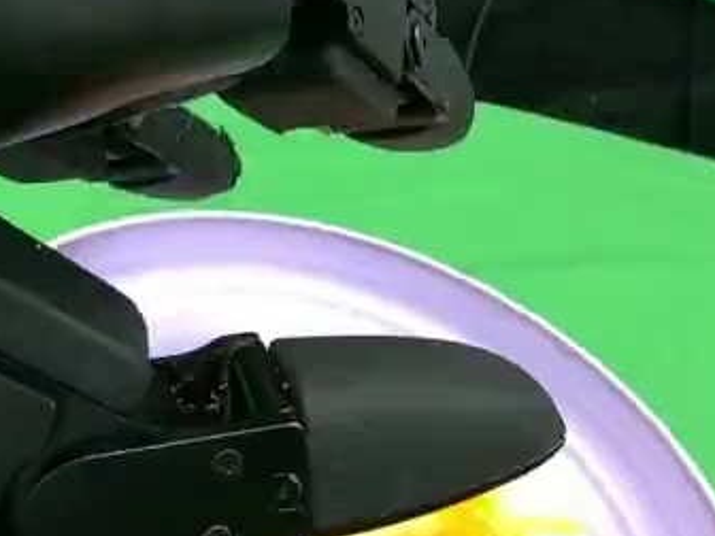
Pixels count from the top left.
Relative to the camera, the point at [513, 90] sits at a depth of 0.820 m.
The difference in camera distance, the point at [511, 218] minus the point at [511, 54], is -0.431 m.
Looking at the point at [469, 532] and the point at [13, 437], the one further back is the point at [469, 532].
